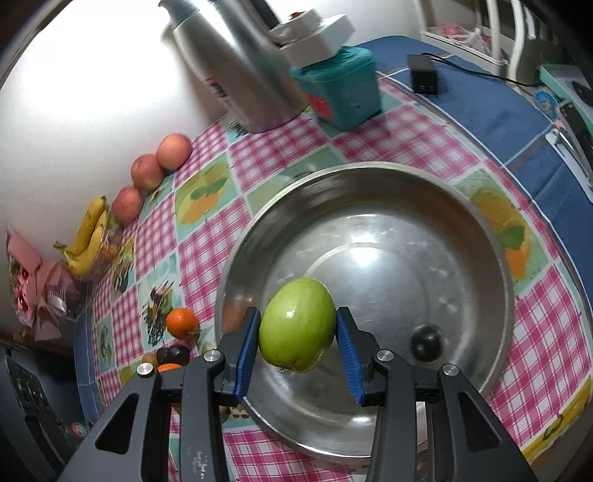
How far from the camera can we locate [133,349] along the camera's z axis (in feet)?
0.913

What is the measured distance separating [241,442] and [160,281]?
0.244 meters

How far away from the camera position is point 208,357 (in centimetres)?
7.5

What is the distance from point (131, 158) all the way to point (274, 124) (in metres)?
0.337

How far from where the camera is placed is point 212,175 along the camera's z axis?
313mm

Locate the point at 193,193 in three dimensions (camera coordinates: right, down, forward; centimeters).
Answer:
(-15.9, -9.6, 31.9)

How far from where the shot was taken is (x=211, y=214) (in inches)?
11.16

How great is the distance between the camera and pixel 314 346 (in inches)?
3.88

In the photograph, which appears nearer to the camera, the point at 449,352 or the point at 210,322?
the point at 449,352

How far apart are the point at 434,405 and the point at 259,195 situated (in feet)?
0.829

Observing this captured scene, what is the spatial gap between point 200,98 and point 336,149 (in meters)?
0.316

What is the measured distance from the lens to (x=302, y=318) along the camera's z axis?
0.102m

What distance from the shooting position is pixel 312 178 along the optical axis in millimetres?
192

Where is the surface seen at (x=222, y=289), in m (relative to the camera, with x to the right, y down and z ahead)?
(-0.065, 0.031, 0.194)

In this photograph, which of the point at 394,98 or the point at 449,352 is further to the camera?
the point at 394,98

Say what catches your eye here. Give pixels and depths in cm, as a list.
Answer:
- green fruit [297, 324]: 10.0 cm
- steel basin [371, 178]: 17.7 cm

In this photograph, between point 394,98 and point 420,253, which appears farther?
point 394,98

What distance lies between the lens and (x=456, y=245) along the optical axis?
14.7 cm
